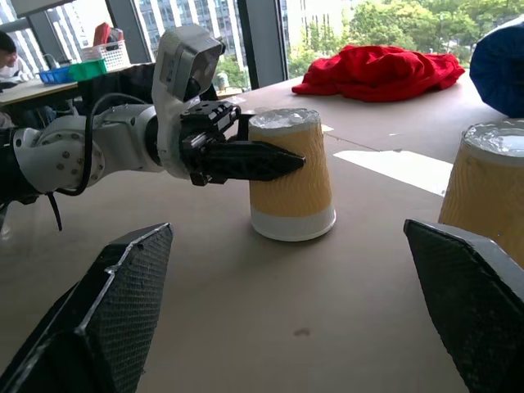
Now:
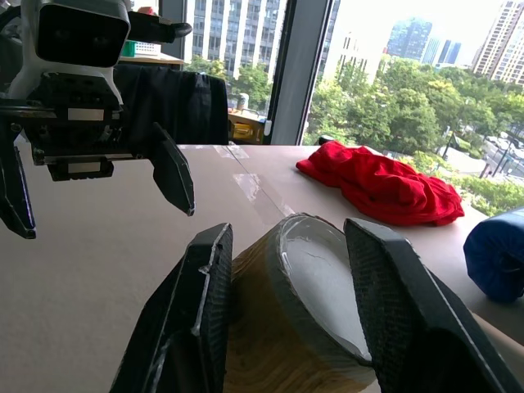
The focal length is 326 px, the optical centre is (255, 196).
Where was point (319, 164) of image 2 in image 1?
[313, 81]
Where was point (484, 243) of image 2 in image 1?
[487, 61]
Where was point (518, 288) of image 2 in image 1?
out of view
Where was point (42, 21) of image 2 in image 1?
moved
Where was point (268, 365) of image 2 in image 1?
moved
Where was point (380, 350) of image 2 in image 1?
on the gripper
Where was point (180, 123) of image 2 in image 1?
hidden
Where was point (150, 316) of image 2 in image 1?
on the gripper
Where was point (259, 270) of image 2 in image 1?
on the gripper
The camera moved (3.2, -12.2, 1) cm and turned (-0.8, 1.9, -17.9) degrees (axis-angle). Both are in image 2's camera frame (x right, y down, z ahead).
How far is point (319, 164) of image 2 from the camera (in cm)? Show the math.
Same point in image 1: (313, 81)
Lens distortion: small
With the camera's turn undone = (313, 81) rotated by (0.8, -1.9, 17.9) degrees = (335, 98)
Shift in y = 98 - 164 = -66 px
Pixels from centre = 98 - 196 = -98 px
Depth = (focal length * move down - pixels from centre * move ahead) / shift = (326 * (-12.2) - (-98) * 1) / (-66) = (-3977.2 - (-98)) / (-66) = -3879.2 / (-66) = 58.8 cm
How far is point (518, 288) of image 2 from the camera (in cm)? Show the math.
Same point in image 1: out of view, so can't triangulate
Depth ~ 34.2 cm
